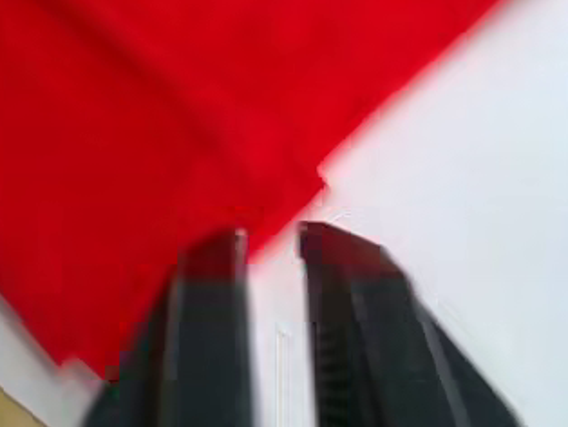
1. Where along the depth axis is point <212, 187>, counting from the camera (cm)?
13.6 cm
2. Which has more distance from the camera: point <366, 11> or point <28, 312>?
point <366, 11>
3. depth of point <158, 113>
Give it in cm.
14.2 cm
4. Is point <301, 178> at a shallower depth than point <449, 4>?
yes
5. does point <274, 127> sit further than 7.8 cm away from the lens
yes
